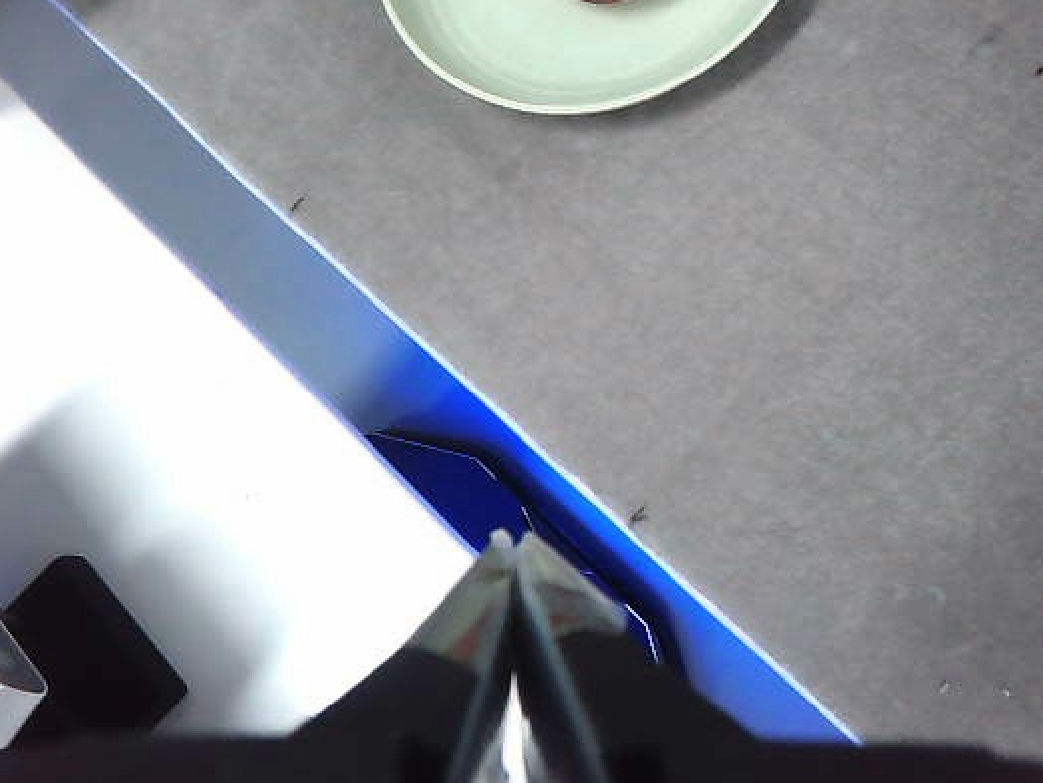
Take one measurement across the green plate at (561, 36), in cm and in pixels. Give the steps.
True size ≈ 17.4 cm
Opposite edges: (390, 15), (763, 15)
Size in the image = 763 − 390 = 373 px
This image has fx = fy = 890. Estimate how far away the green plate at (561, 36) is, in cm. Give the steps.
Depth = focal length × true size / size in the image = 890 × 17.4 / 373 = 41.5 cm
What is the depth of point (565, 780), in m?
0.09
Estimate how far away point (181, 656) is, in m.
0.39
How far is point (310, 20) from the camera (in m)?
0.45
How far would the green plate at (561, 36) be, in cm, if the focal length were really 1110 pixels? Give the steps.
Depth = focal length × true size / size in the image = 1110 × 17.4 / 373 = 51.8 cm
